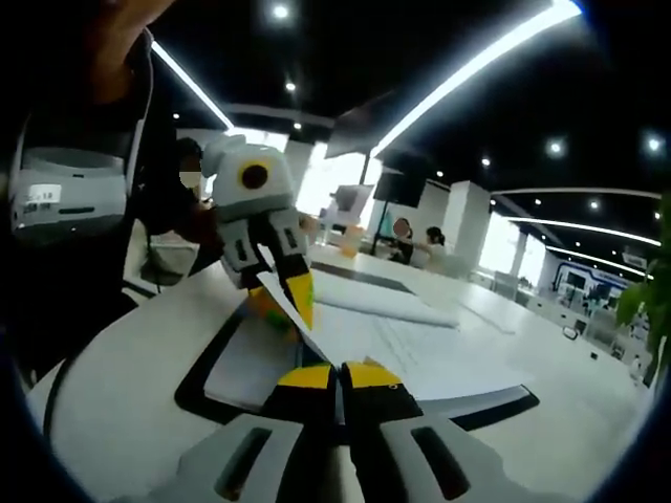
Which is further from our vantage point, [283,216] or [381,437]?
[283,216]

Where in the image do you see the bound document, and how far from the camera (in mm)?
(419, 351), 211 mm

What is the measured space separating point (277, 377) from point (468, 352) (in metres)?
0.234

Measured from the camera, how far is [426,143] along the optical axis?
3481 mm

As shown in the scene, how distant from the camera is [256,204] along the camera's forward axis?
0.190 meters

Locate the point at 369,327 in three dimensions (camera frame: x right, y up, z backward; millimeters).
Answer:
(37, -79, -247)

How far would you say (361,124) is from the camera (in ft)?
3.668

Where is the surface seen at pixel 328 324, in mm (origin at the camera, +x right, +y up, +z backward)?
(-10, -69, -229)

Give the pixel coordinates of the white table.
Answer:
(105, 409)

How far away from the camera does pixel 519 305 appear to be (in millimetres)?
803

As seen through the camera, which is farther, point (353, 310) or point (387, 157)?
point (387, 157)

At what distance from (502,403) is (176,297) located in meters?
0.338

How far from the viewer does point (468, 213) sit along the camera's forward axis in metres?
4.013

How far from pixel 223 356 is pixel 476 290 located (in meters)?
1.069

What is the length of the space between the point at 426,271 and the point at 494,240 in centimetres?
510.3

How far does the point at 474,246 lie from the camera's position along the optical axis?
162.74 inches

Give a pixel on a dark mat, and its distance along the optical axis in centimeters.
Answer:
(194, 388), 9.3 centimeters

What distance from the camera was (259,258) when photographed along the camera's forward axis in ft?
0.594

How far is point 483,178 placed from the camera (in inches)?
148.56

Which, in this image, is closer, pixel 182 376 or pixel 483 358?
pixel 182 376
